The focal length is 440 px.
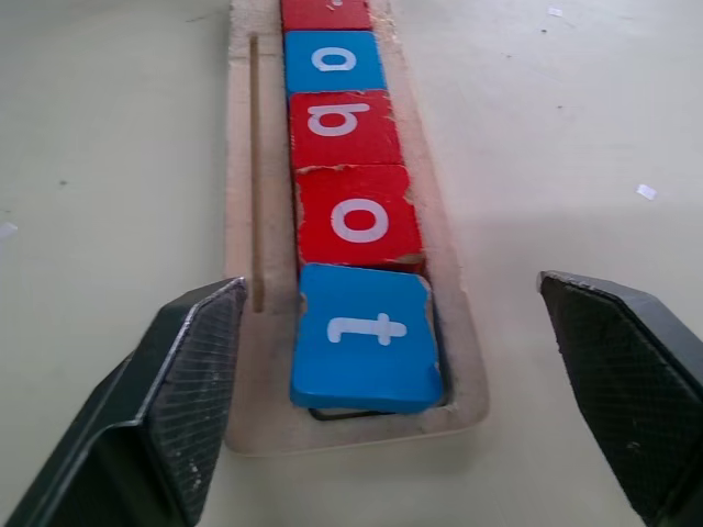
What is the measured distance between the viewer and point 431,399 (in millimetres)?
87

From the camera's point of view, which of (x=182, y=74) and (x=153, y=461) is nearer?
(x=153, y=461)

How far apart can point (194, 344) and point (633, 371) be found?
0.071 metres

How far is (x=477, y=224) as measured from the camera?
128 mm

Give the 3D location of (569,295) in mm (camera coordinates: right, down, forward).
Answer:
(45, 7, 86)

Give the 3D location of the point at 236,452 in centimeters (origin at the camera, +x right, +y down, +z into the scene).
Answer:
(-2.4, 4.1, 9.4)

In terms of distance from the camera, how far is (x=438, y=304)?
11.2 cm

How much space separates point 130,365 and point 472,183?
0.359 ft

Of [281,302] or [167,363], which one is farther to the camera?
[281,302]

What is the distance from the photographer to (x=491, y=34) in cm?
17.2

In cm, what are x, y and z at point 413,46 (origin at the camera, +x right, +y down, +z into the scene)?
(2.6, -8.3, 16.5)

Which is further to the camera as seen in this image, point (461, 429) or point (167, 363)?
point (461, 429)

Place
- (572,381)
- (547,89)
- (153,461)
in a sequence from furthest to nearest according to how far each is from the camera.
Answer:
(547,89), (572,381), (153,461)

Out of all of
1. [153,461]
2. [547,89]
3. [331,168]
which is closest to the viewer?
[153,461]

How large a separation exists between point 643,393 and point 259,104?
12.8 cm

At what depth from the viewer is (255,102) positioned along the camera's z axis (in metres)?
0.142

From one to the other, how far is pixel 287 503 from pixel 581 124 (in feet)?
0.491

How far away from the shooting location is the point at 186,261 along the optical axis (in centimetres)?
11.7

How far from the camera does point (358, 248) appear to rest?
0.106 metres

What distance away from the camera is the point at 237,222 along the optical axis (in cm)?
12.1

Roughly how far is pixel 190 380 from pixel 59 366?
5.6 cm

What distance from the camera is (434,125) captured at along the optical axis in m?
0.147
